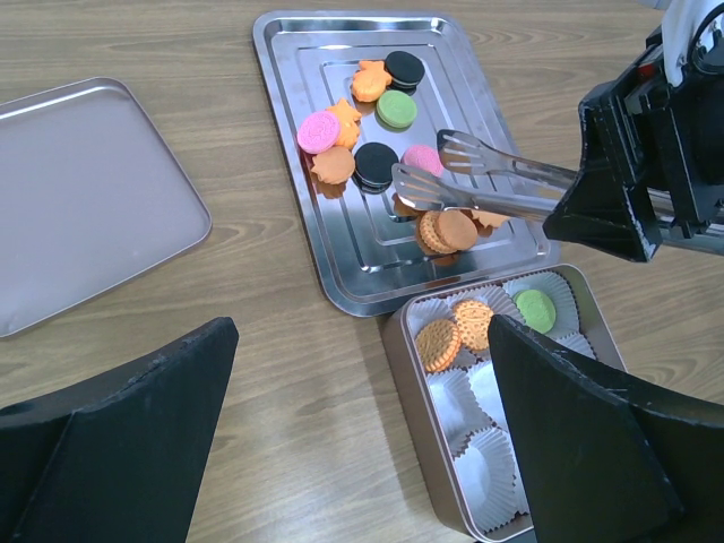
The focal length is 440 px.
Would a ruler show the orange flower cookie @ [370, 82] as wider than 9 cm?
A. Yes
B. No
B

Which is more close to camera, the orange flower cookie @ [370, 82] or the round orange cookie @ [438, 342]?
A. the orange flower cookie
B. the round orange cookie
B

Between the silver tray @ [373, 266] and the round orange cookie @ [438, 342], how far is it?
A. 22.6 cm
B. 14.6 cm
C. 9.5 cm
C

